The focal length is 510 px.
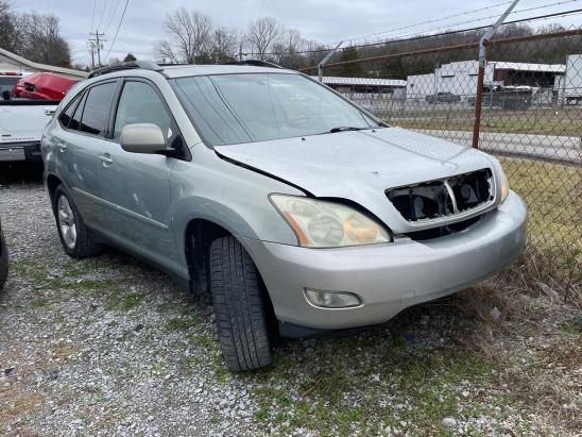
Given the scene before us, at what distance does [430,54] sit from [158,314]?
391 cm

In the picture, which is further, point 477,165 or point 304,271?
point 477,165

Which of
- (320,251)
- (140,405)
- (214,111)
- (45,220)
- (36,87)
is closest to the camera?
(320,251)

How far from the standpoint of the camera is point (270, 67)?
416 cm

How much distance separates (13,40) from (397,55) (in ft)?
185

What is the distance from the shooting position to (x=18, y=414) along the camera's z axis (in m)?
2.67

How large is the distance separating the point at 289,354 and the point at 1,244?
241 centimetres

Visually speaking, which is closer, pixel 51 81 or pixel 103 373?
pixel 103 373

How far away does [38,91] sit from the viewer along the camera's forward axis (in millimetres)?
9199

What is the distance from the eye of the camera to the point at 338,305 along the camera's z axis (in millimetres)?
2280

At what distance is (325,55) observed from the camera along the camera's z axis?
8050mm

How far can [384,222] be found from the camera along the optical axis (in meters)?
2.34

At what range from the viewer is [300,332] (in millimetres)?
2492

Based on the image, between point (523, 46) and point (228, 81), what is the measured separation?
8.68 feet

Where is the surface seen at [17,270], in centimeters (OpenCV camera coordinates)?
(-245, 47, 464)

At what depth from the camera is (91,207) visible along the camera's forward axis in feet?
13.8

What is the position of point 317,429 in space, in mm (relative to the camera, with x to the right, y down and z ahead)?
(124, 999, 2417)

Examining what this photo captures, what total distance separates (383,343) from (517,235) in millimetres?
991

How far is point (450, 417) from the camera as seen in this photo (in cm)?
242

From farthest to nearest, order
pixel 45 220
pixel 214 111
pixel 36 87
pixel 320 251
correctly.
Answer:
pixel 36 87
pixel 45 220
pixel 214 111
pixel 320 251

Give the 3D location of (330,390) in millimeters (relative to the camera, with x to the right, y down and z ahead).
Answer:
(210, 903, 2669)

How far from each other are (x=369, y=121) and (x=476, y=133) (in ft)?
4.24
